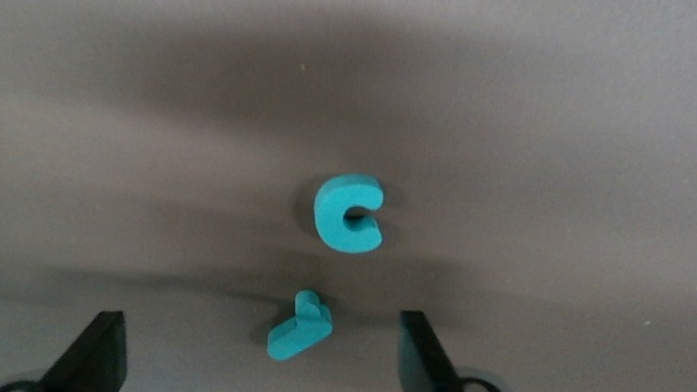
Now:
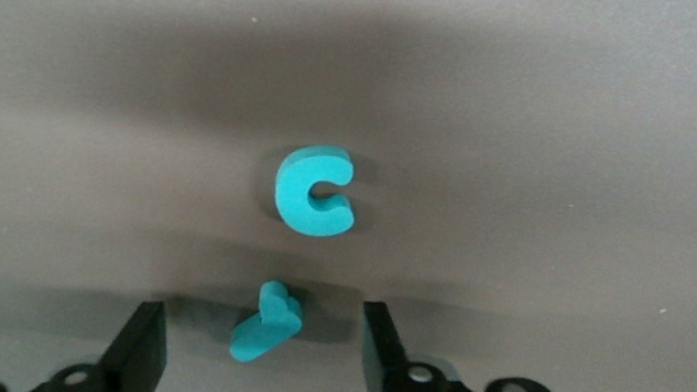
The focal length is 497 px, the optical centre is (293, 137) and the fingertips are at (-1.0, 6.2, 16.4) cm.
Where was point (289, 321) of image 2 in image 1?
[321, 325]
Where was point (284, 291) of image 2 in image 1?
[317, 300]
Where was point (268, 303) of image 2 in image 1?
[303, 309]
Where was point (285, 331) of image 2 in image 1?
[317, 334]
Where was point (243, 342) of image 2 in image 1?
[278, 343]
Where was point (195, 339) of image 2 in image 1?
[233, 333]
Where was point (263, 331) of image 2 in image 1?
[298, 333]
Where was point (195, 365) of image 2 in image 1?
[232, 357]
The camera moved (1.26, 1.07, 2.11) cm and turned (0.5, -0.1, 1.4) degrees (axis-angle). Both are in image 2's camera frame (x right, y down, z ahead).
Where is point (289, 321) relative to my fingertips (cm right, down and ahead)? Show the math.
In image 1: (321, 325)
Lens distortion: small
Corrected for the turn = (321, 325) rotated by (-0.5, 0.1, -1.4) degrees = (327, 329)
Shift in x = 327 - 289 = 38 px
Pixels from centre = 327 - 293 = 34 px
Depth = (focal length * move right - pixels from centre * move ahead) / shift = (497 * 1.26 - 34 * 2.11) / 38 = (626.22 - 71.74) / 38 = 554.48 / 38 = 14.6 cm
Right of the camera = (x - centre x) * depth / focal length = (289 - 293) * 14.6 / 497 = -0.1 cm
Down from the camera = (y - centre y) * depth / focal length = (321 - 137) * 14.6 / 497 = 5.4 cm
Offset = (right, down, depth) - fingertips = (-0.1, 5.4, 14.6) - (-1.0, 6.2, 16.4) = (0.9, -0.8, -1.8) cm
Between the fingers? yes
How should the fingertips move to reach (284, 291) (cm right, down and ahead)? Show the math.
In image 1: (317, 300)
Lens distortion: small
Corrected for the turn = (317, 300) rotated by (-0.5, 0.1, -1.4) degrees = (322, 304)
Shift in x = 322 - 284 = 38 px
Pixels from centre = 322 - 293 = 29 px
Depth = (focal length * move right - pixels from centre * move ahead) / shift = (497 * 1.26 - 29 * 2.11) / 38 = (626.22 - 61.19) / 38 = 565.03 / 38 = 14.9 cm
Right of the camera = (x - centre x) * depth / focal length = (284 - 293) * 14.9 / 497 = -0.3 cm
Down from the camera = (y - centre y) * depth / focal length = (291 - 137) * 14.9 / 497 = 4.6 cm
Offset = (right, down, depth) - fingertips = (-0.3, 4.6, 14.9) - (-1.0, 6.2, 16.4) = (0.7, -1.6, -1.5) cm
Between the fingers? maybe
